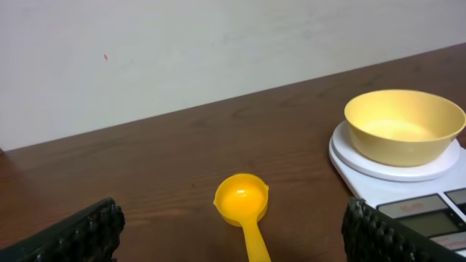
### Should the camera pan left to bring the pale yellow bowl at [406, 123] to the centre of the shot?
no

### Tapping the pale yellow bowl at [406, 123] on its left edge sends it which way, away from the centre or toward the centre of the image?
away from the centre

